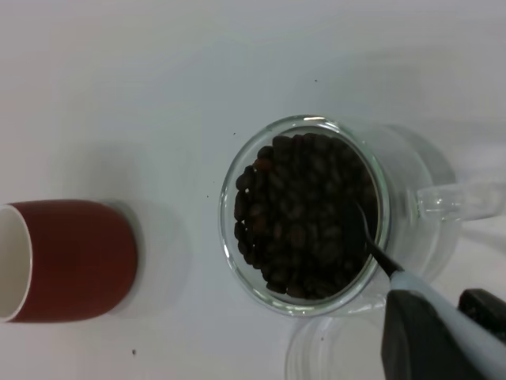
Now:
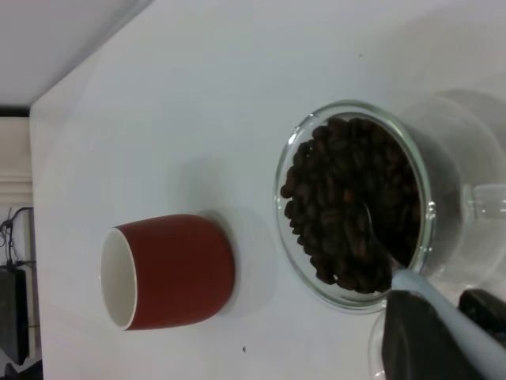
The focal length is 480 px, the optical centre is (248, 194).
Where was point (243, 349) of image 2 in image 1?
[133, 351]
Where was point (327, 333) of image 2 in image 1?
[233, 338]
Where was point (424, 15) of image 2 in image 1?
[377, 51]
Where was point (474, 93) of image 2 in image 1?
[412, 130]
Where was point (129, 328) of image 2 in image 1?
[13, 319]
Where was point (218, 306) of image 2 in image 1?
[113, 303]
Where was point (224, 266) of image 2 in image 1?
[128, 261]
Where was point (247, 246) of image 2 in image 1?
[156, 244]
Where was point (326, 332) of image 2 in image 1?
[232, 337]
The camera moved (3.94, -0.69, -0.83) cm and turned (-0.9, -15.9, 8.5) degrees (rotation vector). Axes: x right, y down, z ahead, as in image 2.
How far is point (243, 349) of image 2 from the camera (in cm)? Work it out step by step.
In image 1: (133, 351)
Lens distortion: small
With the camera's turn undone = (133, 351) rotated by (0.9, 15.9, -8.5) degrees = (291, 345)
Parallax in x = 291 - 243 = 48 px
Pixels from centre = 291 - 248 = 43 px
Depth = (focal length * move right - pixels from centre * move ahead) / parallax = (480 * 3.94 - 43 * (-0.83)) / 48 = (1891.2 - (-35.69)) / 48 = 1926.89 / 48 = 40.1 cm
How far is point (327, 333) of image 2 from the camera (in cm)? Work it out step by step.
In image 1: (233, 338)
Lens distortion: small
With the camera's turn undone = (233, 338) rotated by (0.9, 15.9, -8.5) degrees = (390, 325)
Parallax in x = 390 - 327 = 63 px
Pixels from centre = 390 - 248 = 142 px
Depth = (focal length * move right - pixels from centre * move ahead) / parallax = (480 * 3.94 - 142 * (-0.83)) / 63 = (1891.2 - (-117.86)) / 63 = 2009.06 / 63 = 31.9 cm
